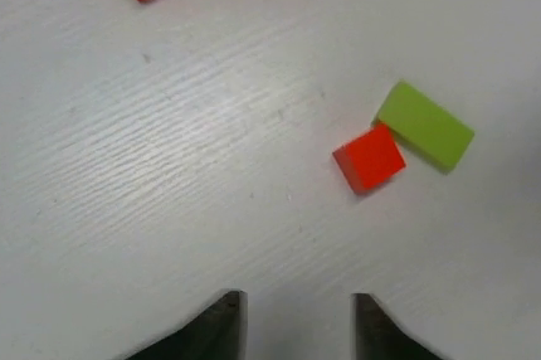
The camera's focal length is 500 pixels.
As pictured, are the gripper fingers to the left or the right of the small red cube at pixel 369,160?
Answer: left
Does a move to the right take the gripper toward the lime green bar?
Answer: yes
